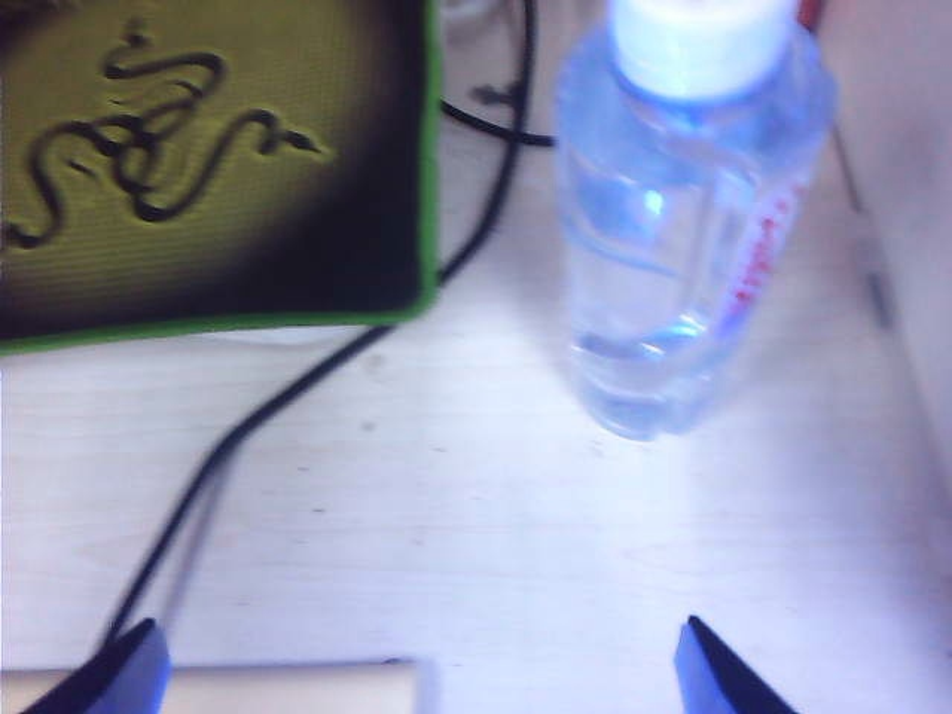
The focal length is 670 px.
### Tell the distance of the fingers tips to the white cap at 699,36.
10.2cm.

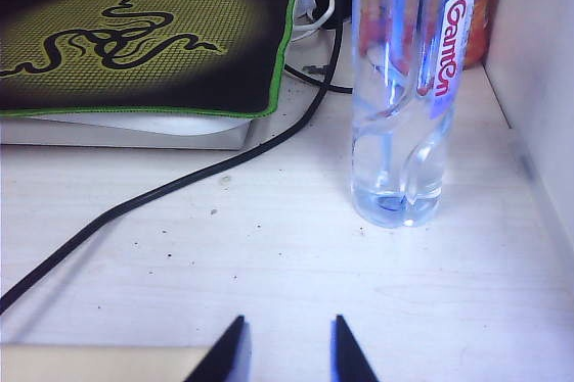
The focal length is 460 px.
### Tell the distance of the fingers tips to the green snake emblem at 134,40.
30.2cm.

